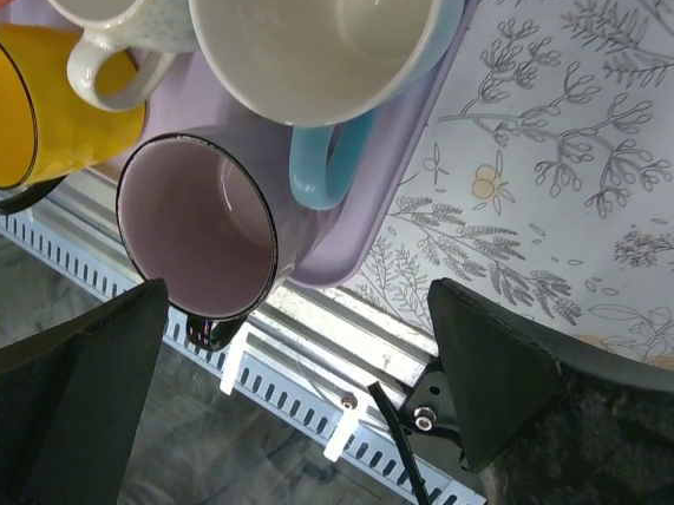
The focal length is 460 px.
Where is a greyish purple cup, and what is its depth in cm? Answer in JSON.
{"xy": [214, 222], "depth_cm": 26.8}
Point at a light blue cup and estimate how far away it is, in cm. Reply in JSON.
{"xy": [315, 30], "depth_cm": 20.7}
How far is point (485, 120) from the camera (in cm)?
22.2
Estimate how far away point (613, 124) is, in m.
0.200
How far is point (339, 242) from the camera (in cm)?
27.3
